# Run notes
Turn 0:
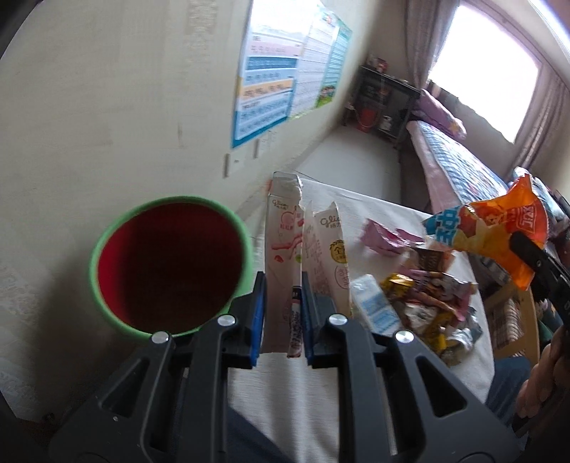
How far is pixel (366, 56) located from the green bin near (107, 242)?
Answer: 2715 mm
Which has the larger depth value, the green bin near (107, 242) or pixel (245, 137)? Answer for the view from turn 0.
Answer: pixel (245, 137)
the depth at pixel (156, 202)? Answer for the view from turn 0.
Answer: 324 mm
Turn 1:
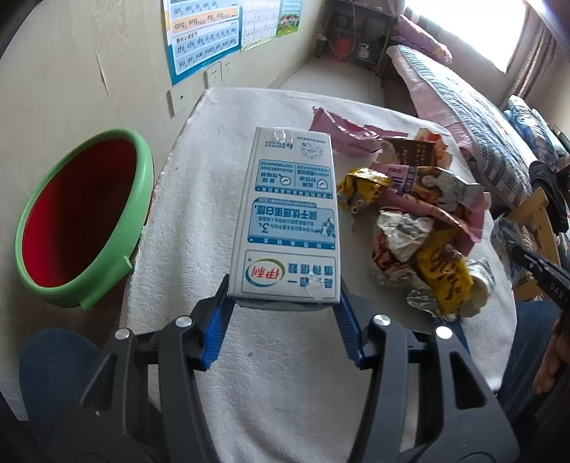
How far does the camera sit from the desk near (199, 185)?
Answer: 222 mm
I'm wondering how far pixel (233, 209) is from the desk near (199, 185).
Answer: 51 mm
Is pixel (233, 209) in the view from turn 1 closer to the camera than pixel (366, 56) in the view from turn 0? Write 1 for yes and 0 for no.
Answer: 1
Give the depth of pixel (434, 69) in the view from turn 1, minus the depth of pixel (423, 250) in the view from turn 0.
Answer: 408 mm
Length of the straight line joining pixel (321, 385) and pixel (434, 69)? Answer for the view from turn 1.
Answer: 1370 mm
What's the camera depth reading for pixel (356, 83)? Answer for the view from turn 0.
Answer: 1887 mm
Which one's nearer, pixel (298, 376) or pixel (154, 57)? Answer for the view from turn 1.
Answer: pixel (298, 376)
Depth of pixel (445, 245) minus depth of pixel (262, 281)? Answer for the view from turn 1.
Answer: 59 mm
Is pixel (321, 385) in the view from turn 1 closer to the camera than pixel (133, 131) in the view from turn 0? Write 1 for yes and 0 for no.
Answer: 1
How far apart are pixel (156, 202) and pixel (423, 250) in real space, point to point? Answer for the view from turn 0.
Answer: 468 mm
